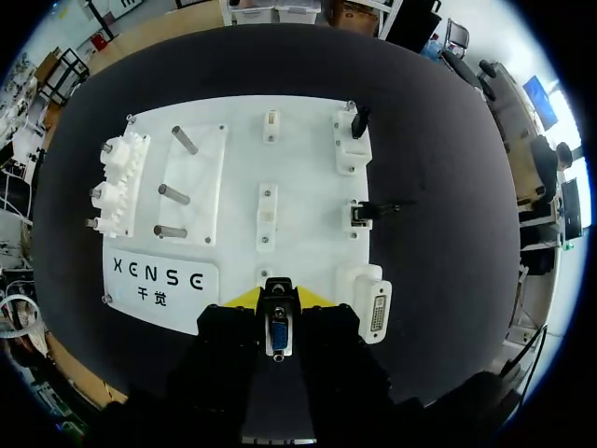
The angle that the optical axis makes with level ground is 82 degrees.
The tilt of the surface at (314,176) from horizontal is 1 degree.
